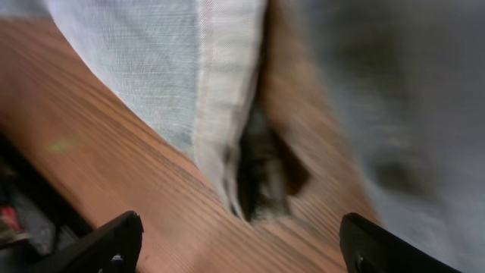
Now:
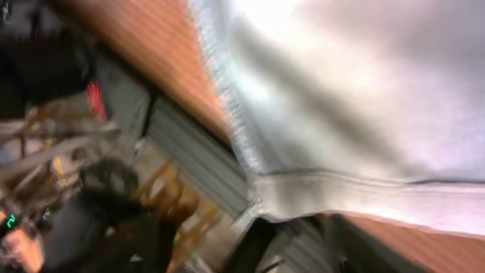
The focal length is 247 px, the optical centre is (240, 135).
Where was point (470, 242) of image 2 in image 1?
out of view
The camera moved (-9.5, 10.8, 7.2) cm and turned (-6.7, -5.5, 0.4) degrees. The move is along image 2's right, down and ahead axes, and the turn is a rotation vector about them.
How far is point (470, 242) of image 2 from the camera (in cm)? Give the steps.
In image 1: out of view, so can't triangulate
Depth by eye ≈ 15.8 cm
